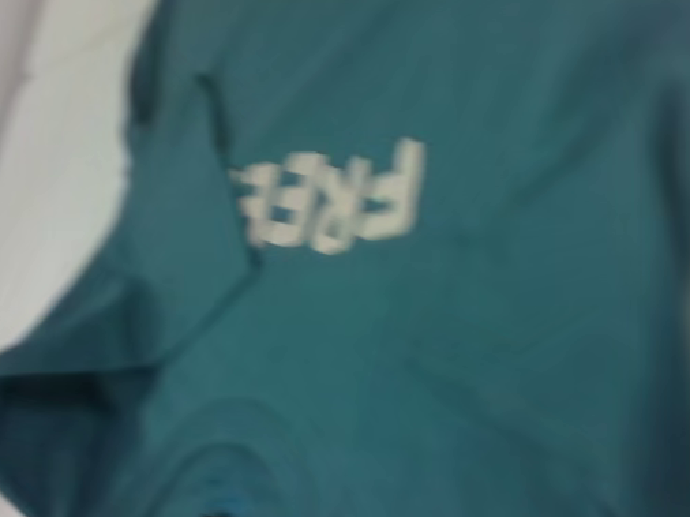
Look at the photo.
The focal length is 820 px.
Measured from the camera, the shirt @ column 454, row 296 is 334 mm away.
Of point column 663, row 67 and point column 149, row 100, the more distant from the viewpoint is point column 149, row 100.
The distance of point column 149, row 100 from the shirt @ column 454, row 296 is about 378 mm.
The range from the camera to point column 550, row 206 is 310 mm.
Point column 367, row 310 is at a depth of 373 mm.
